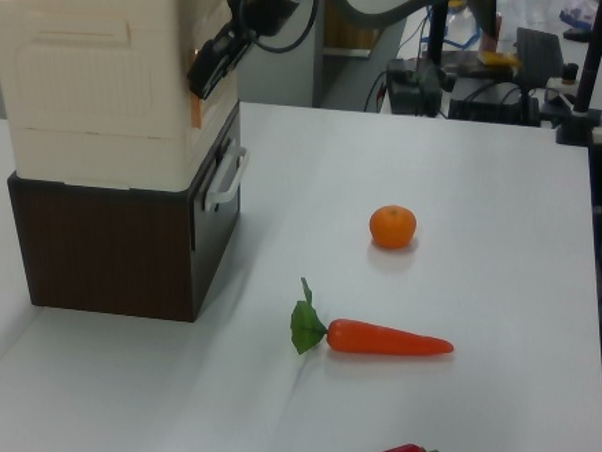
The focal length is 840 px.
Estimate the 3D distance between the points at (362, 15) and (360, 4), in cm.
1.4
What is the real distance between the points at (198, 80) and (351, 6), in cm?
26.7
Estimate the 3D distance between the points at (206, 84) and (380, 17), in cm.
27.9
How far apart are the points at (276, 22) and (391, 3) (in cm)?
18.7
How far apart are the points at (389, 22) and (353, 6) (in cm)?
4.2
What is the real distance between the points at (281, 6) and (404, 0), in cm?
18.1
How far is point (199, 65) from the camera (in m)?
1.017
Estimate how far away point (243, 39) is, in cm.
100.9
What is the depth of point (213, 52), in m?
0.982
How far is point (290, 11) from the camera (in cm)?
97.5
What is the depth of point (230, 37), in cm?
99.0
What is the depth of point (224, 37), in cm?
98.8
